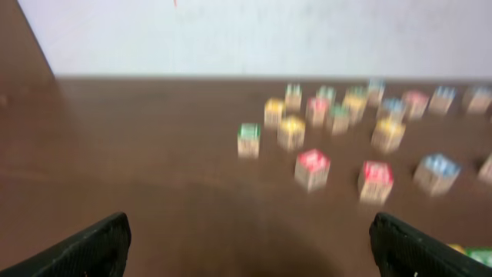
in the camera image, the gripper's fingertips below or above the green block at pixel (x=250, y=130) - below
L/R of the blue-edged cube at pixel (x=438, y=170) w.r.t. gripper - right
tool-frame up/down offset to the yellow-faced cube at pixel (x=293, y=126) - down by 7.3 cm
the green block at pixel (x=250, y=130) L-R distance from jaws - right by 0.3 cm
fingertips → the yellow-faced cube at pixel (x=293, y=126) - 28.3 cm
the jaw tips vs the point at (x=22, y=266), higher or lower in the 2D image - higher
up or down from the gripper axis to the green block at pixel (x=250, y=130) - down
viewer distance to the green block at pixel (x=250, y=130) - 35.9 cm
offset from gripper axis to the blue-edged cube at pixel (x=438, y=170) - right by 22.1 cm, then down by 8.7 cm
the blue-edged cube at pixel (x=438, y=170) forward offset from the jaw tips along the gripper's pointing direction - 17.1 cm
